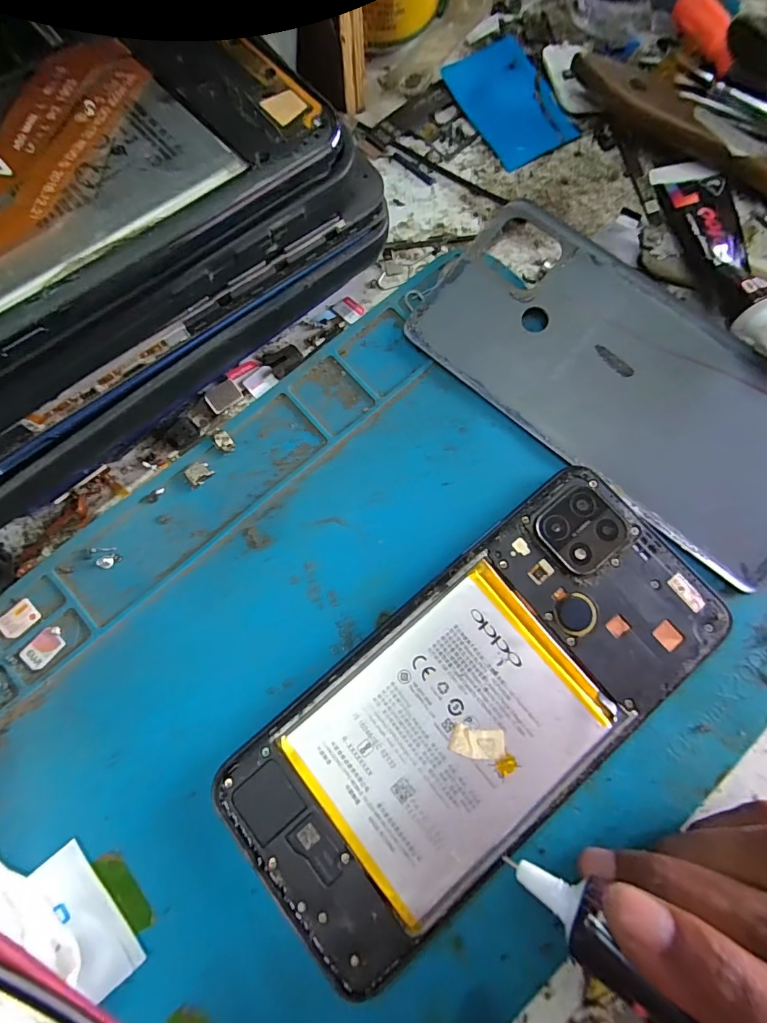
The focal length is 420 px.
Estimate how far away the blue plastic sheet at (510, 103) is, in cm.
18.6
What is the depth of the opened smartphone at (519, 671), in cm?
13.2
